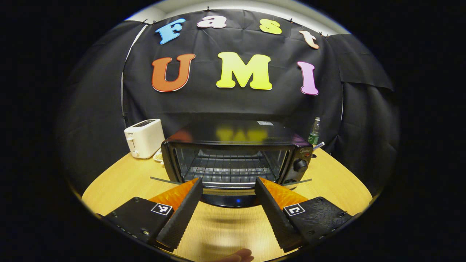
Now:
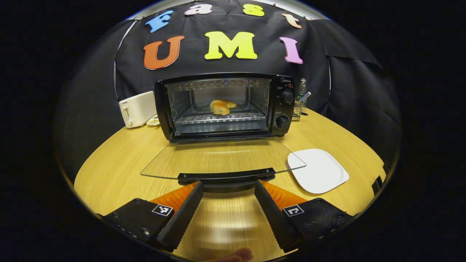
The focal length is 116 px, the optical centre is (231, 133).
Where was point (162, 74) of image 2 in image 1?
[171, 98]
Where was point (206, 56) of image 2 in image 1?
[218, 83]
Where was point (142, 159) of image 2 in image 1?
hidden
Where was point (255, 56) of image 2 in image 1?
[270, 87]
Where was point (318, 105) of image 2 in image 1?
[327, 138]
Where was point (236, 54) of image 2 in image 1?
[250, 84]
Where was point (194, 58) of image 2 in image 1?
[205, 85]
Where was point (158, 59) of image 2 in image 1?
[167, 81]
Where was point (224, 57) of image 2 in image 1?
[237, 86]
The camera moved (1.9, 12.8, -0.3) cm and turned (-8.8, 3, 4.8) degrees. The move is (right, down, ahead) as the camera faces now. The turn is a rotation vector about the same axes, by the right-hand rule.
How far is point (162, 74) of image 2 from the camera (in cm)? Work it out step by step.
Same point in image 1: (171, 98)
Lens distortion: too large to triangulate
Depth by eye ≈ 52.8 cm
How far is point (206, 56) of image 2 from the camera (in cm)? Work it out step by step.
Same point in image 1: (218, 83)
Lens distortion: too large to triangulate
Depth by eye ≈ 52.9 cm
